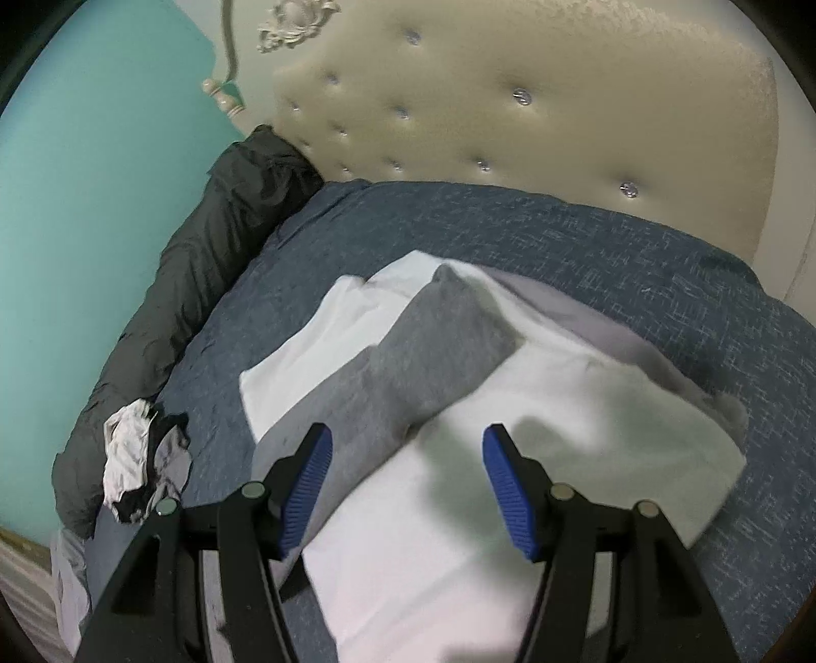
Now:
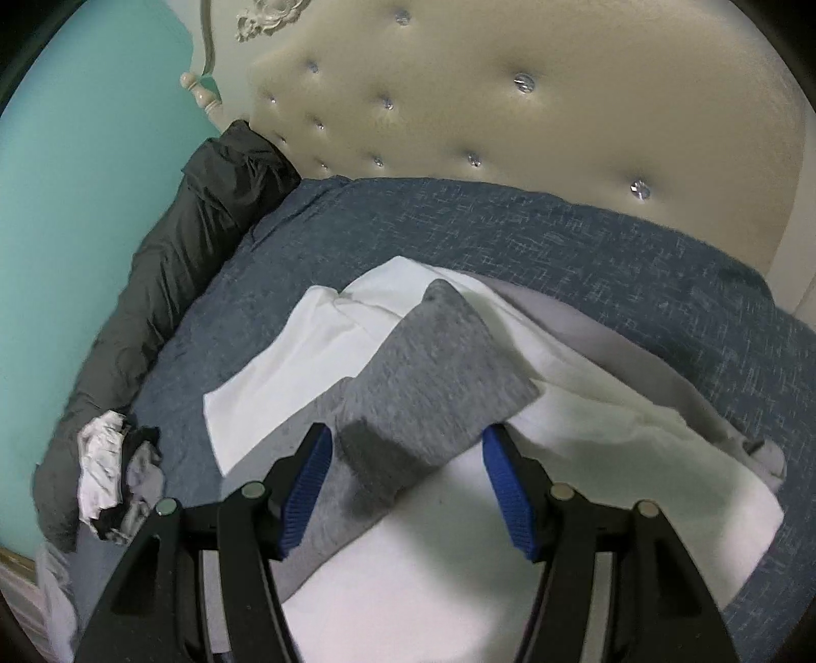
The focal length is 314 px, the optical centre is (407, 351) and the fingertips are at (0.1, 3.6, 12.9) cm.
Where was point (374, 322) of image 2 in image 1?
[393, 302]
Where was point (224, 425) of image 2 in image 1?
[258, 399]
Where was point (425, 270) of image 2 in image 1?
[436, 261]
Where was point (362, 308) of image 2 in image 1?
[384, 292]
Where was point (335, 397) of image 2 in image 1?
[363, 359]
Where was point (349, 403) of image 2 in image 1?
[374, 361]
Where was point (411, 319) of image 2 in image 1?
[422, 294]
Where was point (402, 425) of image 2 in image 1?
[414, 374]
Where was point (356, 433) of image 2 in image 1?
[378, 383]
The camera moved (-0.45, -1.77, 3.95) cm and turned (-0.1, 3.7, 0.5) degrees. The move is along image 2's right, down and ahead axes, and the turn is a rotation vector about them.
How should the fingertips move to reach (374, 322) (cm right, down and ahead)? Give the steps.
Same point in image 1: (393, 302)
Lens distortion: small
With the camera's turn undone = (393, 302) rotated by (0.1, -3.7, -0.5) degrees = (372, 301)
Parallax in y = 301 - 322 = -21 px
Pixels from centre = 301 - 351 = -50 px
Depth = (focal length · move down - pixels from centre · move ahead) / parallax = (314 · (-1.77) - (-50) · 3.95) / (-21) = (-555.78 - (-197.5)) / (-21) = -358.28 / (-21) = 17.1 cm
Right of the camera = (x - centre x) · depth / focal length = (374 - 407) · 17.1 / 314 = -1.8 cm
Down from the camera = (y - centre y) · depth / focal length = (322 - 351) · 17.1 / 314 = -1.6 cm
Offset = (right, down, depth) - fingertips = (-1.8, -1.6, 17.1) - (0.1, 3.6, 12.9) = (-1.9, -5.2, 4.2) cm
Between the fingers? no
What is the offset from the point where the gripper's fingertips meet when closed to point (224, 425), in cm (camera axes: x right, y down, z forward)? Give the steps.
Same point in image 1: (258, 399)
Lens distortion: too large to triangulate
Depth by eye ≈ 23.3 cm
Right of the camera ≈ -15.9 cm
Down from the camera ≈ 6.5 cm
Offset = (right, down, depth) - fingertips = (-15.9, 6.5, 23.3) - (0.1, 3.6, 12.9) = (-16.0, 2.9, 10.4) cm
Between the fingers? no
